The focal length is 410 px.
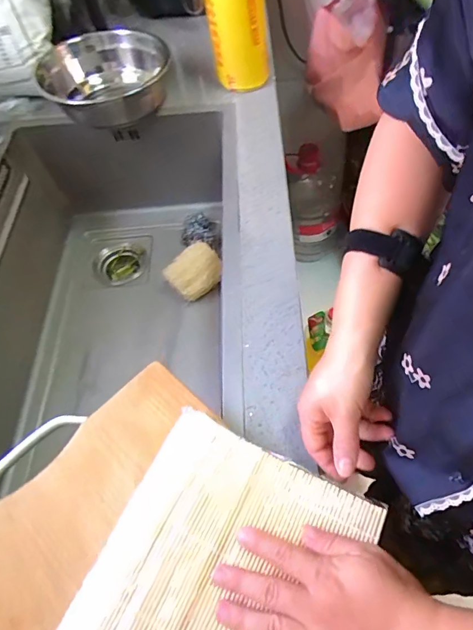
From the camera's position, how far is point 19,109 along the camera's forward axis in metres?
0.789

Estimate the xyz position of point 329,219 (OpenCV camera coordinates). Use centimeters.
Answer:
(34.4, -34.3, 145.6)

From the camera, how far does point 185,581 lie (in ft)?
1.081

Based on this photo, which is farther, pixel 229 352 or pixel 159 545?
pixel 229 352

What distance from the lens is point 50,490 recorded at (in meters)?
0.389

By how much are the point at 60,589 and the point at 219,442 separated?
0.165 metres

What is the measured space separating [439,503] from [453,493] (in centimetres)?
1.4

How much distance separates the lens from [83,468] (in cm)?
39.4

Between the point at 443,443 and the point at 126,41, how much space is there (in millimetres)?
839

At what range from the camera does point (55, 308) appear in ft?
2.727

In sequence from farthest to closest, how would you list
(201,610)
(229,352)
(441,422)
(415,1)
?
(415,1)
(229,352)
(201,610)
(441,422)

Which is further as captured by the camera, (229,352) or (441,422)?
(229,352)

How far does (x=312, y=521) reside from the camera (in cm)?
33.9

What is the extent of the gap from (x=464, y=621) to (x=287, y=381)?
248 mm

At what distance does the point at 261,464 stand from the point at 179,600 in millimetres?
119

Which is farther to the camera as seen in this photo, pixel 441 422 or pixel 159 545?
pixel 159 545

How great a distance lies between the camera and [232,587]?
314mm

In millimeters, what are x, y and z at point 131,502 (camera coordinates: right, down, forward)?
(-88, 165, 372)

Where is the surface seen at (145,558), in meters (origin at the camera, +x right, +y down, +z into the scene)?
(-0.070, 0.197, 0.343)

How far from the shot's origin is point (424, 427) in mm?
304

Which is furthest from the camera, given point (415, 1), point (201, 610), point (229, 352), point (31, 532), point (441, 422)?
point (415, 1)

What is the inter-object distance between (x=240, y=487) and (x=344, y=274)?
8.25 inches

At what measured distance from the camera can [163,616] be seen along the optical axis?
320mm
